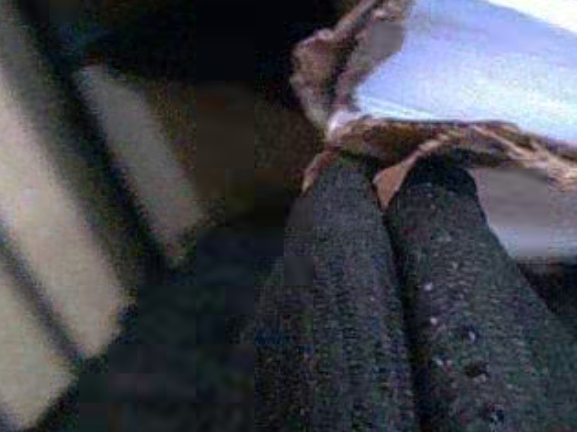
**Of the two, the point at (52, 183) and the point at (372, 72), which is closest to the camera?**
point at (372, 72)

**need distance the point at (387, 310) to the point at (488, 103)
(in mm) Just the number.**
41

**Please determine whether the point at (392, 171) is closer to the camera than the point at (387, 310).**
No.

**What's the depth of the point at (389, 238) in this frame? (in mm) Just the number.**
76

**How much is the distance from the point at (392, 171) to the point at (52, 183)? (in mm) Just the number.**
947

**i need the depth for the point at (497, 354)
(in mm) Just the number.**
62

